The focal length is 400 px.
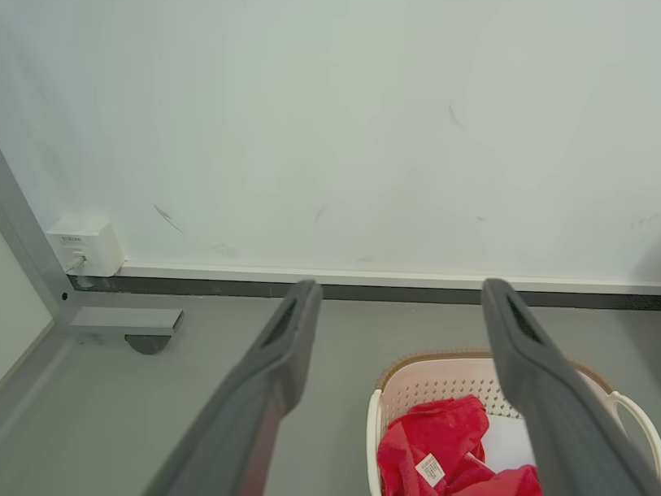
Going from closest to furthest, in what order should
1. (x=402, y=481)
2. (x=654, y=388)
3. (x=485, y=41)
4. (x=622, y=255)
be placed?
(x=402, y=481), (x=485, y=41), (x=654, y=388), (x=622, y=255)

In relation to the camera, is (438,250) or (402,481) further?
(438,250)

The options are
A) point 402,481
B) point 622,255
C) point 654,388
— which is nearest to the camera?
point 402,481

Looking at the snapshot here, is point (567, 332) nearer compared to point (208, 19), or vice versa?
point (208, 19)

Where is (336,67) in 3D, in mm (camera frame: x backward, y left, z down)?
(-560, -9, -251)

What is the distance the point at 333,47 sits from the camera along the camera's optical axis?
0.547m

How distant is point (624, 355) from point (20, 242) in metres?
0.970

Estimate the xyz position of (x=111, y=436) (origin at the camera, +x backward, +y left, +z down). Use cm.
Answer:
(-59.6, 30.8, 26.8)

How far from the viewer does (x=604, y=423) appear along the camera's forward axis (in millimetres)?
57

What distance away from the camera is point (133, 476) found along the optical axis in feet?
1.788

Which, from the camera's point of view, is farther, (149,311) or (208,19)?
(149,311)

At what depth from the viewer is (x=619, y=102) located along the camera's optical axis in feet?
1.717

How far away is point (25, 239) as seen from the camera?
0.593 m

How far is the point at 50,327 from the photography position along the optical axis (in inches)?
26.17

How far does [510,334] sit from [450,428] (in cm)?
46.3

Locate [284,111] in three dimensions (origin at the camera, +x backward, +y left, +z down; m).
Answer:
(-0.607, 0.066, -0.201)

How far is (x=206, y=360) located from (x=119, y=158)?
1.165 feet

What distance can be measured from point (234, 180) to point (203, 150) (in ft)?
0.206

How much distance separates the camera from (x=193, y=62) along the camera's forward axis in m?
0.585

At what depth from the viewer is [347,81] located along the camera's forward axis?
22.40 inches

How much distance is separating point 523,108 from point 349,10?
278 millimetres

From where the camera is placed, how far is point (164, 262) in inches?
31.39

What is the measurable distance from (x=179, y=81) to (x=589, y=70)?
0.580 meters
